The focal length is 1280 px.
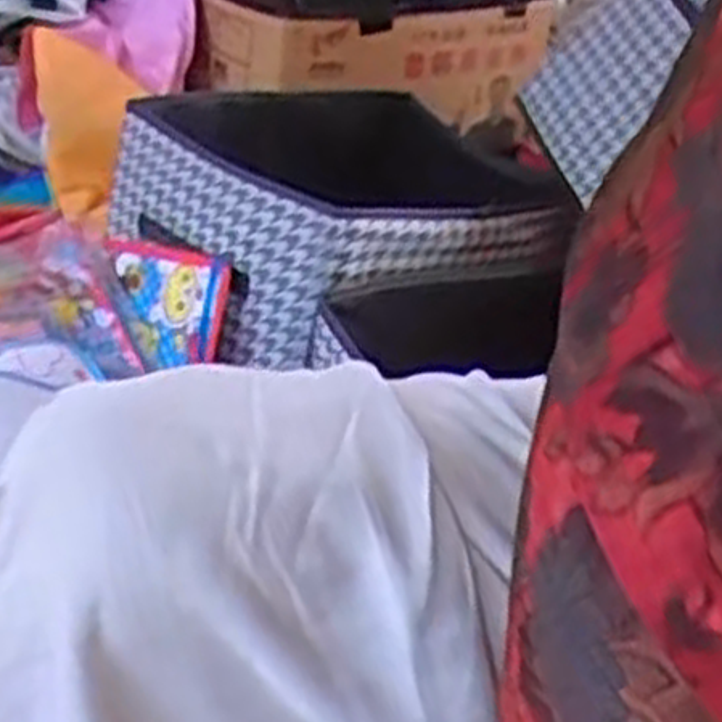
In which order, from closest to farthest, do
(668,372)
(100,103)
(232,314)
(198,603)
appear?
(668,372)
(198,603)
(232,314)
(100,103)

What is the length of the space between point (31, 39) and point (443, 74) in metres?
0.506

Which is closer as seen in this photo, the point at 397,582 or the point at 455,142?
the point at 397,582

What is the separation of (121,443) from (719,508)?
0.245 metres

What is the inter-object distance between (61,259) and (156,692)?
2.905 feet

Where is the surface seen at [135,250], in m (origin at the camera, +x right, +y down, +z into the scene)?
(-0.214, -0.106, 1.205)

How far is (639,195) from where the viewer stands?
197mm

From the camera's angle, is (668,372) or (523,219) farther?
(523,219)

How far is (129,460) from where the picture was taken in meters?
0.377

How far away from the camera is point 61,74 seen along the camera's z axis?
1507 mm

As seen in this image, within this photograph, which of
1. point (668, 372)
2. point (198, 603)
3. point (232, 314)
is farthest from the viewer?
point (232, 314)

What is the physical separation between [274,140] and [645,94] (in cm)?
39.9

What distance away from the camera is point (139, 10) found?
166.3cm

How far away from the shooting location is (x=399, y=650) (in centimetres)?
37.7

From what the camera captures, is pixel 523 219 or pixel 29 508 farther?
pixel 523 219

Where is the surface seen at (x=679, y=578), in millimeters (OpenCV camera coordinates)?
(43, 29, 178)

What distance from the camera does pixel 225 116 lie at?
1.320m

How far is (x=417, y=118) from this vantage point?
1.595 m

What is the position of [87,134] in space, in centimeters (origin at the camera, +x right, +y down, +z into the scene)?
(-32.5, -27.0, 150.1)

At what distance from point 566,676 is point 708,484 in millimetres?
46

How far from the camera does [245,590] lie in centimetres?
36.6

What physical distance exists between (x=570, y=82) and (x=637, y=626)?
4.019 feet

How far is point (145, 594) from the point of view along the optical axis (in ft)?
1.187
